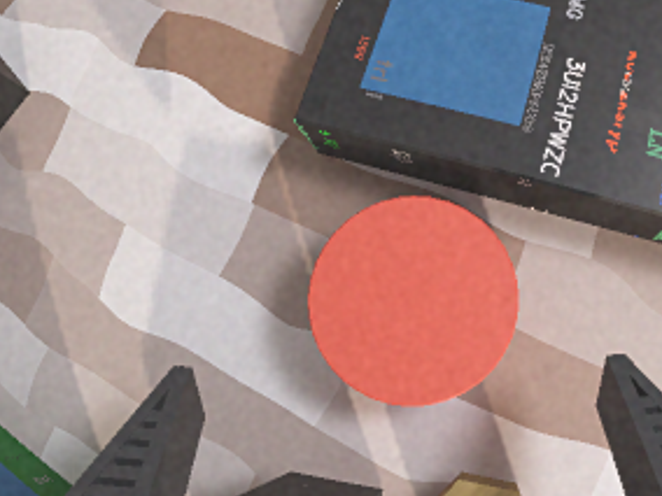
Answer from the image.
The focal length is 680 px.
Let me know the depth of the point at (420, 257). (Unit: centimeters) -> Approx. 15 centimetres.
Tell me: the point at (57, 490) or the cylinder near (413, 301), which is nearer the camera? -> The cylinder near (413, 301).
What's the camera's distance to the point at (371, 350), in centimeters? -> Approx. 15 centimetres.
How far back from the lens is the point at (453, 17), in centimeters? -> Approx. 16 centimetres.
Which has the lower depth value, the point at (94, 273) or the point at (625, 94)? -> The point at (625, 94).
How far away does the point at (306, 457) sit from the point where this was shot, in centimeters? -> Approx. 18 centimetres.
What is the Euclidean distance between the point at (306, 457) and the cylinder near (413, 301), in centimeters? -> Approx. 6 centimetres.
